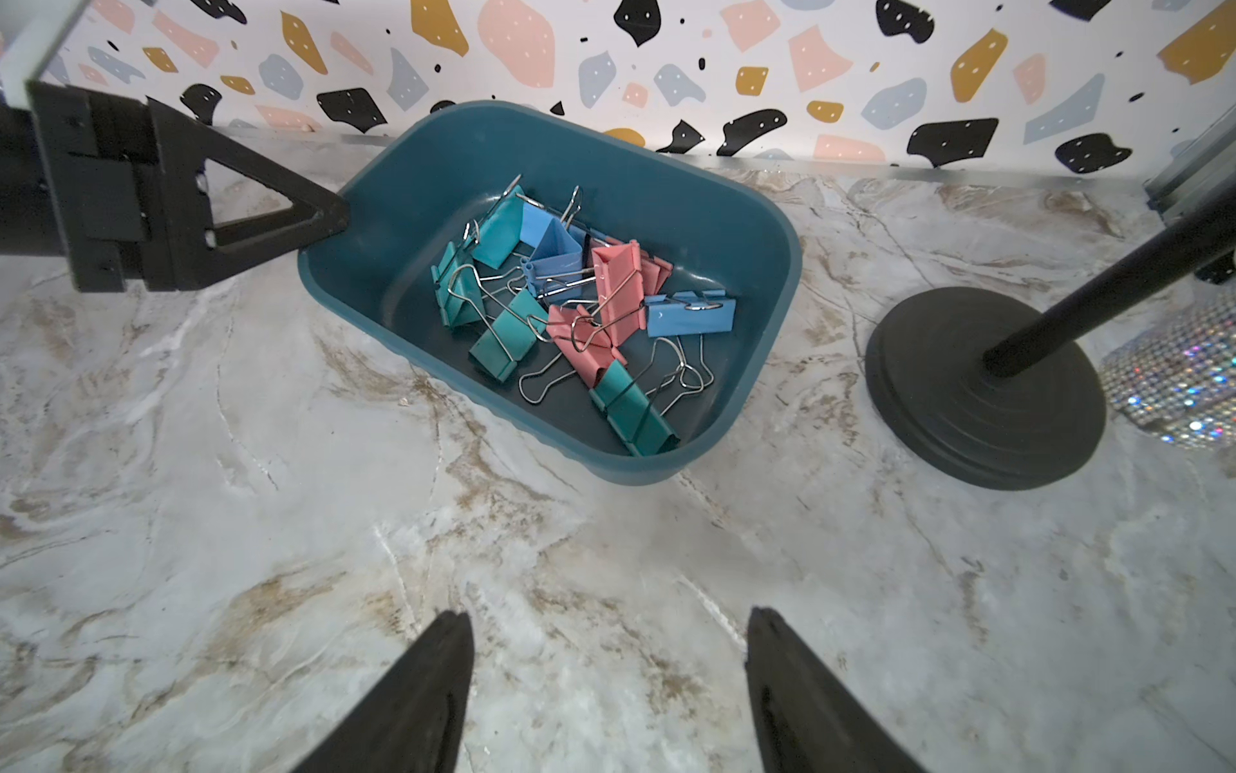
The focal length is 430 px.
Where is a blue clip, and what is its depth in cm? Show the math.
Position in the image: (689, 312)
Endpoints: (647, 316), (734, 308)
Size in pixels = sqrt((734 - 647)^2 + (316 - 308)^2) = 87 px
Actual size: about 5.1 cm
Depth = focal length * actual size / size in pixels = 430 * 5.1 / 87 = 25.2 cm
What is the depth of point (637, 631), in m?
0.200
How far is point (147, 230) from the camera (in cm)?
16.0
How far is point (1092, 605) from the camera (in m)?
0.196
